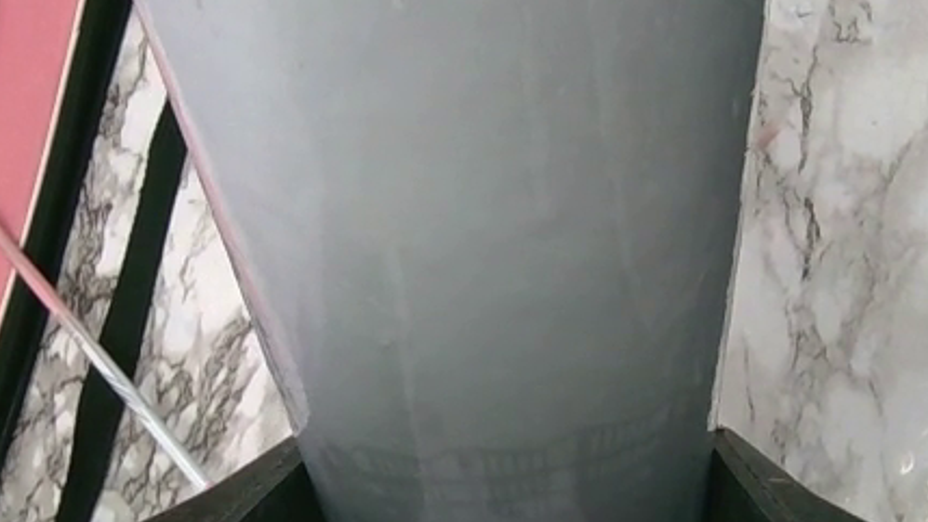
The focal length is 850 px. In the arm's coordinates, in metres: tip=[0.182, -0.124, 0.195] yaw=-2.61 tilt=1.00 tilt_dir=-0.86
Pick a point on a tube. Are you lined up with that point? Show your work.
Tube: pixel (457, 40)
Where the gripper would land, going straight down: (521, 450)
Gap right in the picture ≈ 0.020 m (as if seen from straight overhead; perspective puts the point's pixel left of the landing spot)
Gap up in the picture ≈ 0.037 m
Picture right, in the arm's axes = (cos(yaw), sin(yaw)) = (cos(-2.61), sin(-2.61)) = (-0.862, -0.507)
Picture up, in the arm's axes = (-sin(yaw), cos(yaw)) = (0.507, -0.862)
Move = gap right × picture right + gap up × picture up = 0.020 × (-0.862, -0.507) + 0.037 × (0.507, -0.862) = (0.002, -0.042) m
New position = tip + move = (0.182, -0.124) + (0.002, -0.042) = (0.184, -0.166) m
Distance to move = √(0.002² + (-0.042)²) = 0.042 m
Lined up (within 0.02 m)? 0.042 ≥ 0.02, so no
